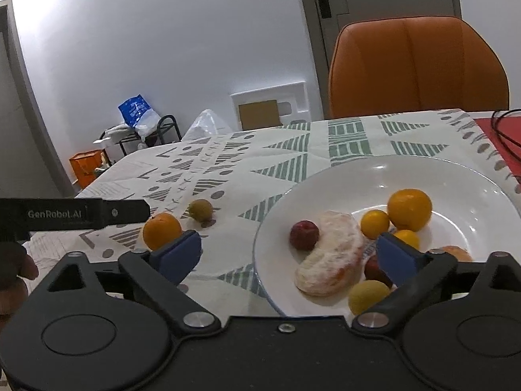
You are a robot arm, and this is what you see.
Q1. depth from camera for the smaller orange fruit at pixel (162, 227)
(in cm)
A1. about 27.9 centimeters

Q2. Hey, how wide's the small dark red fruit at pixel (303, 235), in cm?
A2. about 2.4 centimeters

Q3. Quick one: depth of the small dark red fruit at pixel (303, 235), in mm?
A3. about 235 millimeters

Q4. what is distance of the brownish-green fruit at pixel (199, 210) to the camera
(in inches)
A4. about 12.5 inches

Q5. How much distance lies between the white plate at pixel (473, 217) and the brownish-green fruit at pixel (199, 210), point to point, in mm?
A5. about 275 millimeters

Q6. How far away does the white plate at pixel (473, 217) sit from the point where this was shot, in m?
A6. about 0.210 meters

